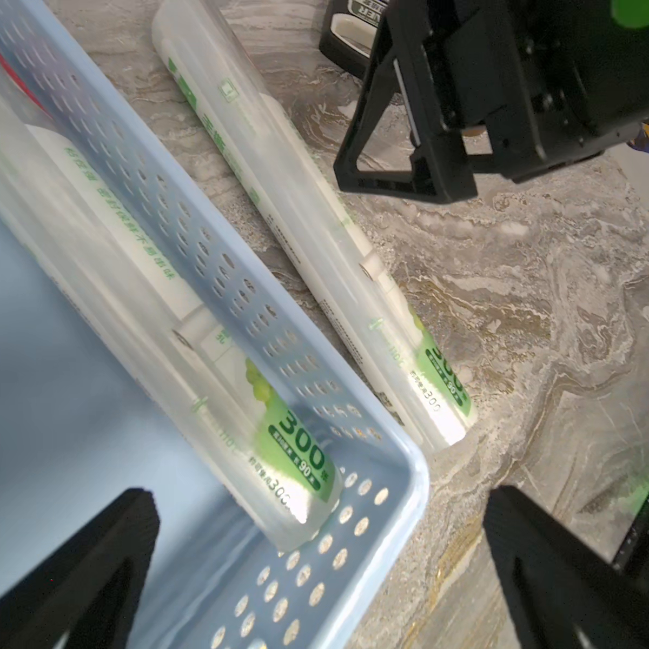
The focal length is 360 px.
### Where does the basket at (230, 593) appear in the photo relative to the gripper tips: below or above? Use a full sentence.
The basket at (230, 593) appears below the gripper tips in the photo.

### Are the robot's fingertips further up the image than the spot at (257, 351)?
No.

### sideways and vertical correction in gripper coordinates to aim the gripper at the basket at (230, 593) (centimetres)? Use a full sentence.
The sideways and vertical offset from the gripper's axis to the basket at (230, 593) is 4.8 centimetres to the left and 12.1 centimetres down.

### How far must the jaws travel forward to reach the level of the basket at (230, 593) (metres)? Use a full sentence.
The along-axis distance from the fingertips to the basket at (230, 593) works out to 0.043 metres.

